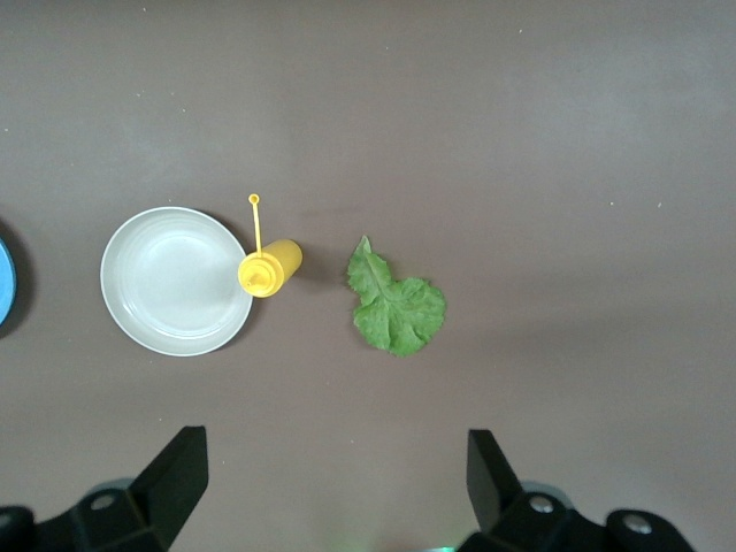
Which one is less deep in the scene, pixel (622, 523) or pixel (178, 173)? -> pixel (622, 523)
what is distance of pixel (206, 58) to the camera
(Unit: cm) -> 54.4 centimeters
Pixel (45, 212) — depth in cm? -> 57.9 centimeters
